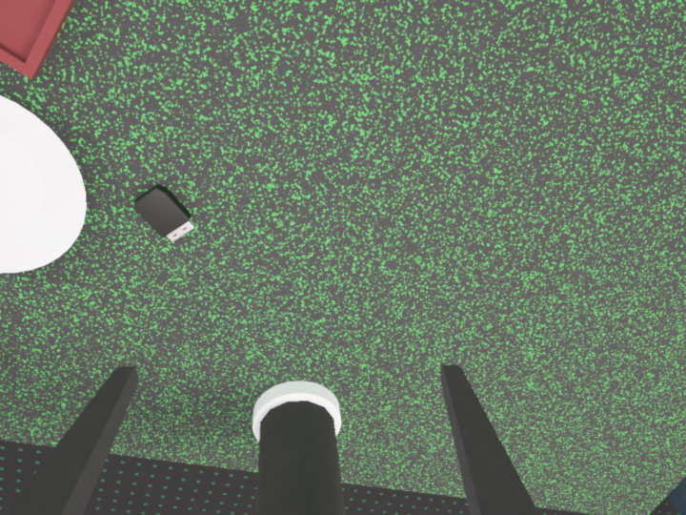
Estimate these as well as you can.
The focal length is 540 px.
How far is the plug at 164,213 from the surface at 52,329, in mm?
My estimate is 164 mm.
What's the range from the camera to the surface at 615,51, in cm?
I'd say 40.6 cm.
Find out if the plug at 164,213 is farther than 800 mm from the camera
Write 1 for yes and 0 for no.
0
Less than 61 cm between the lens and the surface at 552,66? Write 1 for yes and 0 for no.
1
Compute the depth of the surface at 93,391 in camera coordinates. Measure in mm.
About 524 mm from the camera.
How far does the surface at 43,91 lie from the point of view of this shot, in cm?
Close to 37.8 cm.
